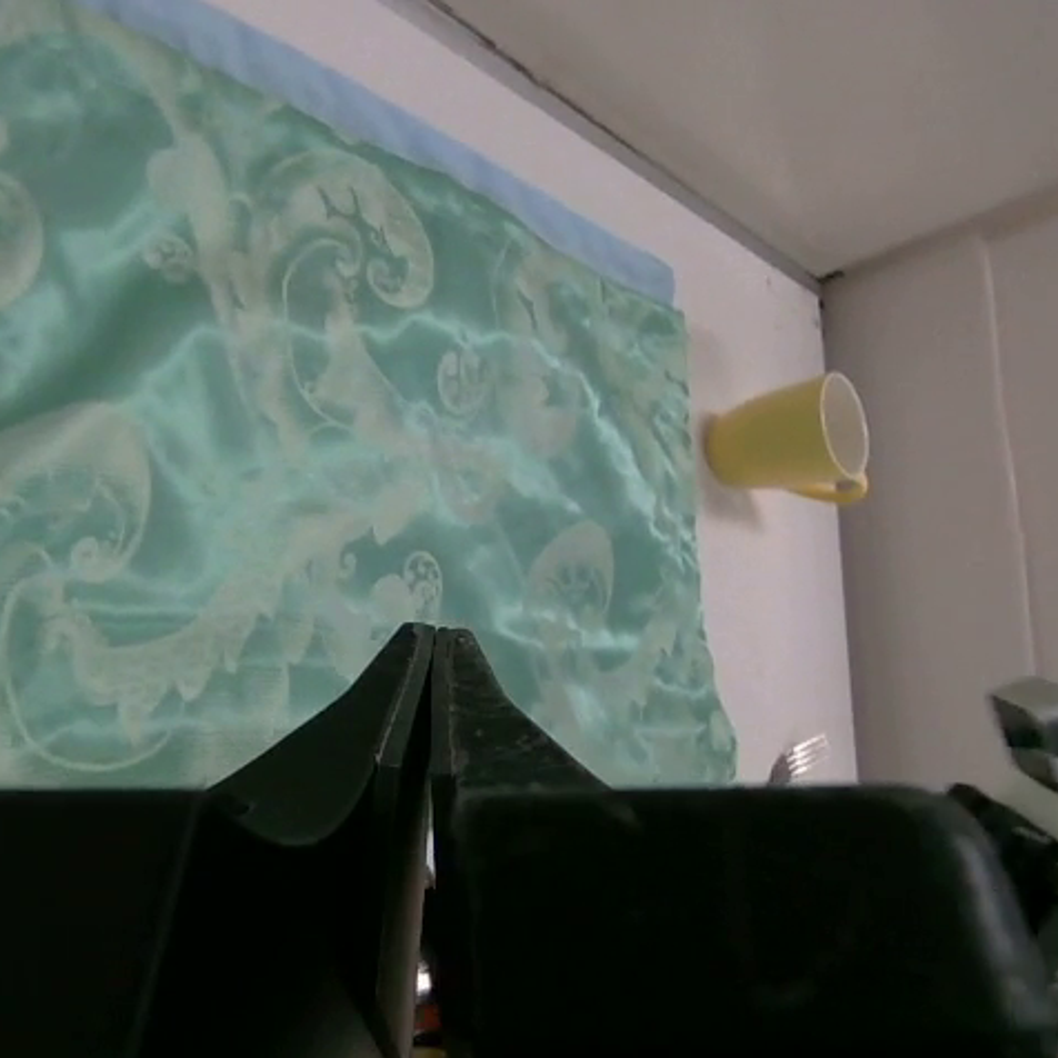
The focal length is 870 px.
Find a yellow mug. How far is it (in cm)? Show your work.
Location: (799, 438)
Opposite edges: (705, 438), (867, 438)
Size in the image = 867 - 705 = 162 px
Real size: about 12.2 cm
Distance = focal length * real size / size in the image = 870 * 12.2 / 162 = 65.5 cm
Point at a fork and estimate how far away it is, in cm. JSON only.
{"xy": [803, 756], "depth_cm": 74.6}
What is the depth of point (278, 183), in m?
0.427
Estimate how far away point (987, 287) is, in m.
0.842
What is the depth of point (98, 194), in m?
0.361
